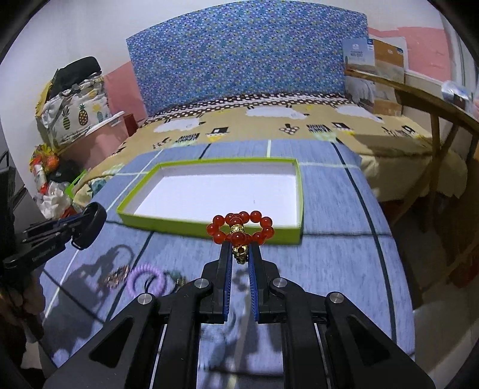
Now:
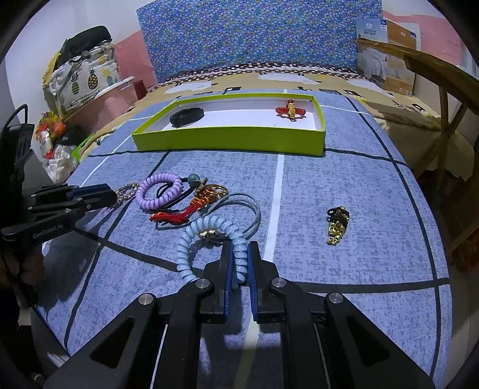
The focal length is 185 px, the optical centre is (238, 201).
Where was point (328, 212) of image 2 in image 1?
hidden
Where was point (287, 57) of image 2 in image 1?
[275, 87]
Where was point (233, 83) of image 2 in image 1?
[220, 122]
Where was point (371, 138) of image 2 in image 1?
[354, 206]
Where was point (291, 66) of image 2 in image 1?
[279, 96]
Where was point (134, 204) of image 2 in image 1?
[126, 292]
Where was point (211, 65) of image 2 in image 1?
[200, 99]
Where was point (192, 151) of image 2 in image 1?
[173, 237]
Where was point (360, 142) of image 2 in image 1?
[341, 215]
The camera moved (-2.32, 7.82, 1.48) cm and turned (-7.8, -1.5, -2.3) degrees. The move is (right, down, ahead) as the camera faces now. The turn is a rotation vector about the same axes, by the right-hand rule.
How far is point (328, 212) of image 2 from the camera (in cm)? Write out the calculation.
In image 1: hidden, so can't triangulate
Depth by eye: about 14.0 cm
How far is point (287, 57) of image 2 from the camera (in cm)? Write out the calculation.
In image 1: (275, 87)
Lens distortion: too large to triangulate
Depth by eye: about 104.0 cm
